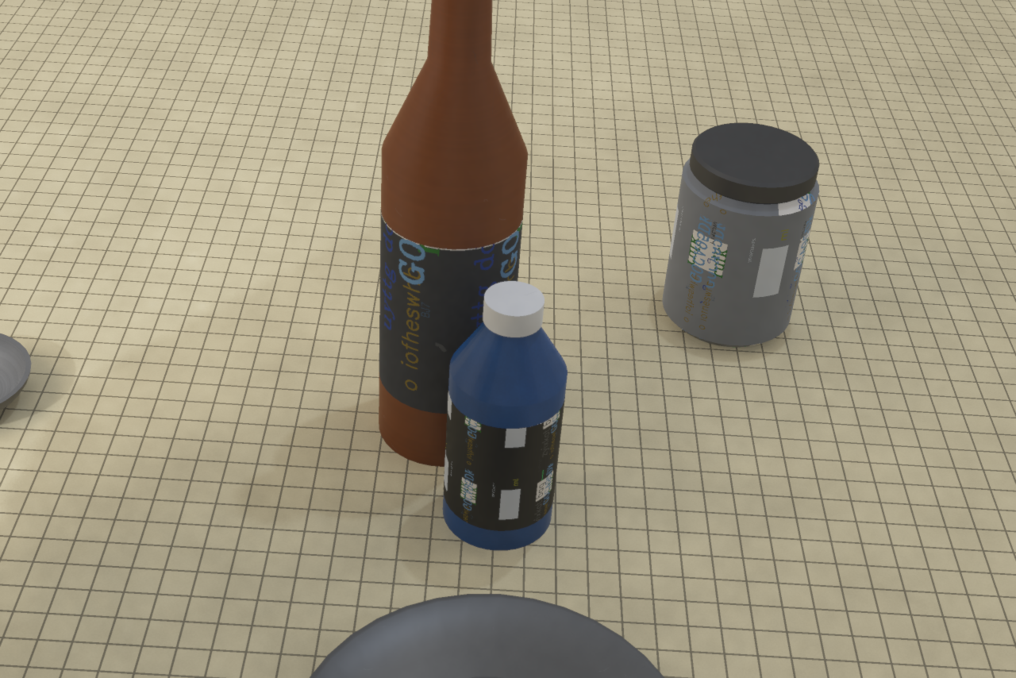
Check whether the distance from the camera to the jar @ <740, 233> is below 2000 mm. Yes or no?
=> yes
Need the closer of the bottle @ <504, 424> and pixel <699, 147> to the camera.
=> bottle @ <504, 424>
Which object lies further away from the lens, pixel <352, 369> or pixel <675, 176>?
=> pixel <675, 176>
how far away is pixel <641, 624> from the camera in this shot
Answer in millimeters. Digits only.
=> 726
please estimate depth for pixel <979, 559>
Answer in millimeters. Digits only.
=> 780
